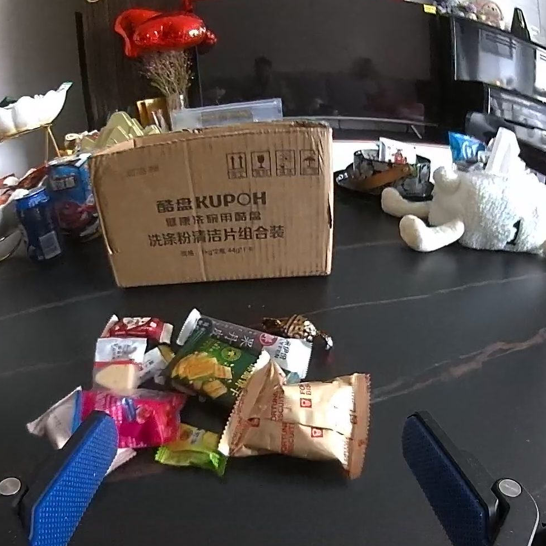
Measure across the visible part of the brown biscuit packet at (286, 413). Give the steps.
True size ≈ 8.0 cm
Endpoints: (234, 404), (368, 428)
Size in the image = √((368 - 234)² + (428 - 404)²) = 136 px
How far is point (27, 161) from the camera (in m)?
2.338
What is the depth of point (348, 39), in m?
1.272
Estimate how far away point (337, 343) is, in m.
0.277
